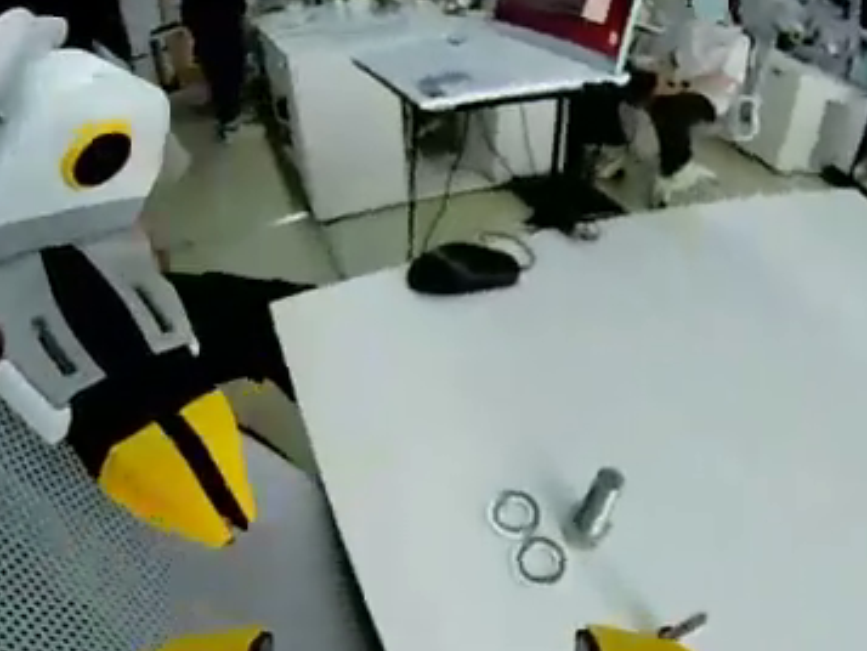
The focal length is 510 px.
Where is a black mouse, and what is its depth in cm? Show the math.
Pixel: (452, 270)
Opposite edges: (409, 269), (518, 269)
Size in pixels = 518 − 409 = 109 px
Actual size ≈ 11.0 cm
Depth = focal length × actual size / size in pixels = 510 × 11.0 / 109 = 51.5 cm
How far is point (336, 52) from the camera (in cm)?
166.2
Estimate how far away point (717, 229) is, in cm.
57.7
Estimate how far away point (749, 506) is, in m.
0.322
